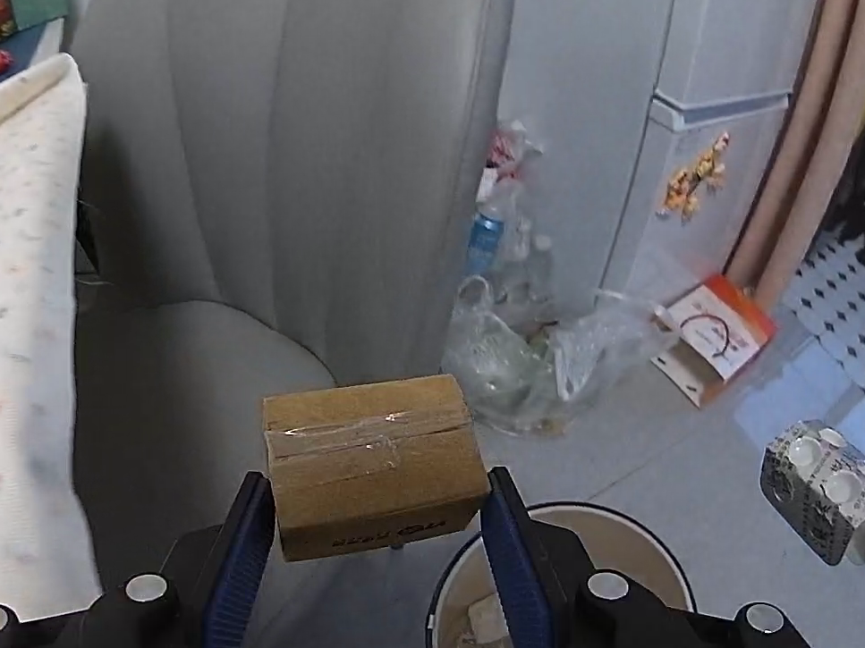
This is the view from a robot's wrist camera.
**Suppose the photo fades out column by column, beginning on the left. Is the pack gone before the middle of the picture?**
no

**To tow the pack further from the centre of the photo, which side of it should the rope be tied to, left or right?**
right

